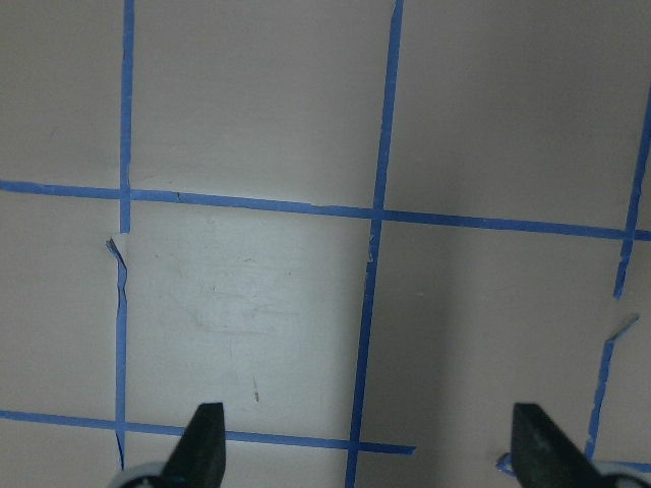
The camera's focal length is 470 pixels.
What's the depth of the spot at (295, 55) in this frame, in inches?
Around 16.8 inches.

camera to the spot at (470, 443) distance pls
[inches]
Somewhere near 19.0 inches.

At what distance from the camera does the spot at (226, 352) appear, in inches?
Close to 18.5 inches.

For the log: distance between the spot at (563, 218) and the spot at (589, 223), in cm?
2.6 centimetres or so.

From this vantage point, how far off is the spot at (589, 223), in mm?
Approximately 448 millimetres.

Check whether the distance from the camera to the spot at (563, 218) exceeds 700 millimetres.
No

